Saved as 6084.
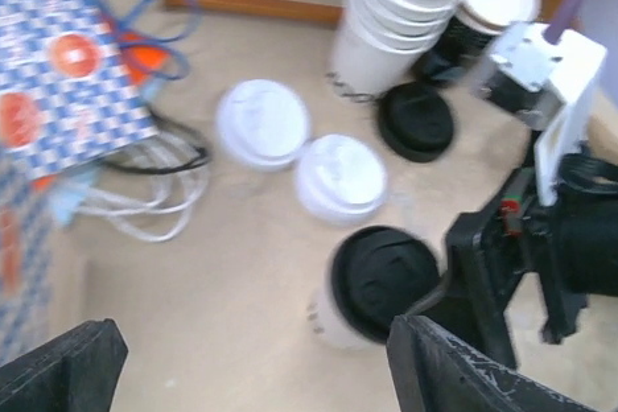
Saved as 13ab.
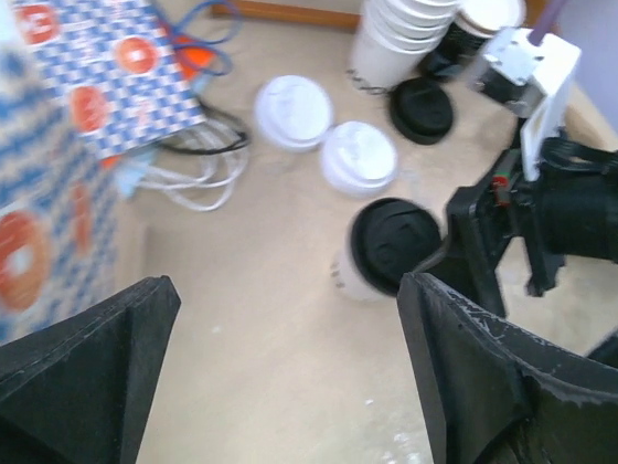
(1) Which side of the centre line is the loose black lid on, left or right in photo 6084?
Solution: Right
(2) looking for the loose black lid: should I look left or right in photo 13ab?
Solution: Right
